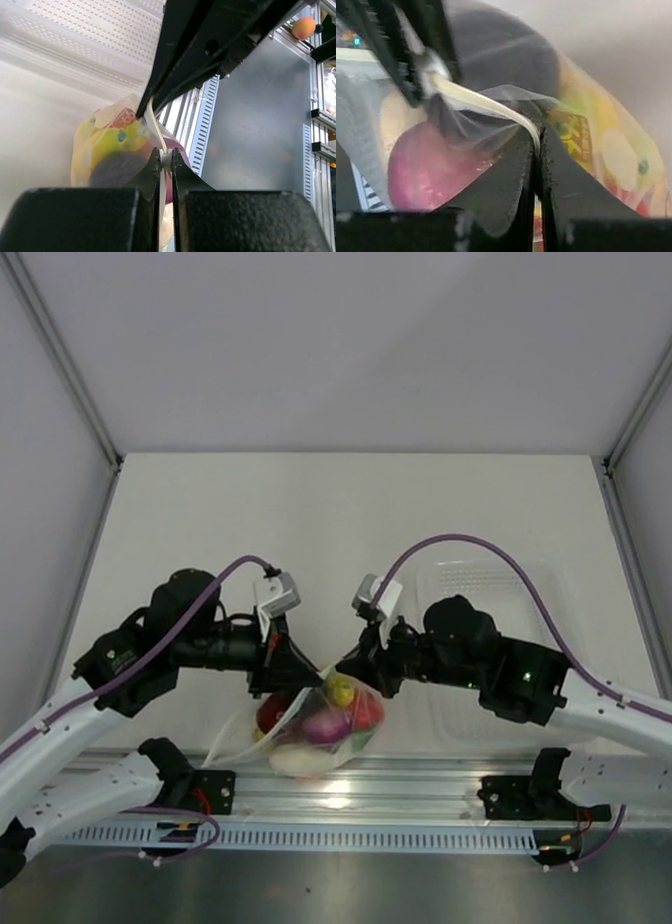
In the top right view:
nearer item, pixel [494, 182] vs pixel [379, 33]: Pixel [494, 182]
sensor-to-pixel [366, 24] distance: 13 centimeters
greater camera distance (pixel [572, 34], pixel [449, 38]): Pixel [572, 34]
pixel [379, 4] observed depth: 13 centimeters
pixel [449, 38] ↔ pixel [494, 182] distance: 6 centimeters
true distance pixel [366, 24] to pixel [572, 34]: 31 centimeters
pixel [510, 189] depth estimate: 10 centimeters
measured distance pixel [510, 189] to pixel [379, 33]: 7 centimeters
